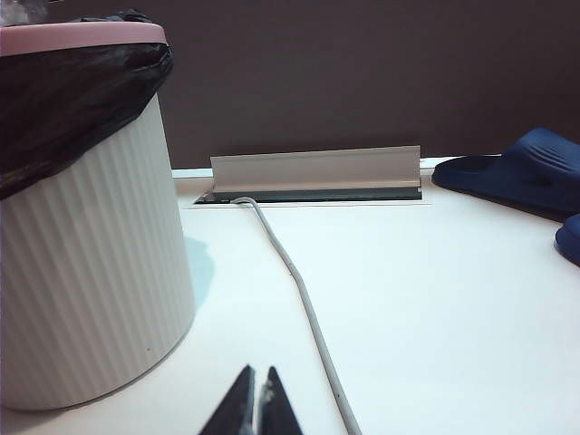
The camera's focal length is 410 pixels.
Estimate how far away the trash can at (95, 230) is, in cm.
29.6
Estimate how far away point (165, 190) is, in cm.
33.8
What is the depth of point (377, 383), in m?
0.306
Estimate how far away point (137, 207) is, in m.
0.310
